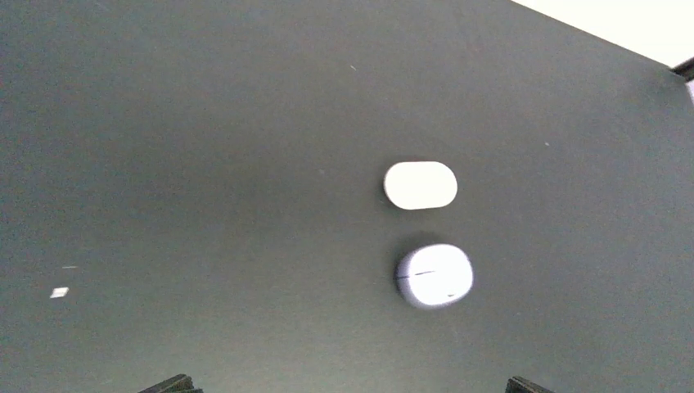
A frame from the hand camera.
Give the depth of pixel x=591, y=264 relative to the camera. 376 mm.
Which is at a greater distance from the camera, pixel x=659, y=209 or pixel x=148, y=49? Pixel x=659, y=209.
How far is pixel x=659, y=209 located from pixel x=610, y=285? They're about 172 mm apart.
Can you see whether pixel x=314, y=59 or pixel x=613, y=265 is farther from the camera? I'd go with pixel x=613, y=265.
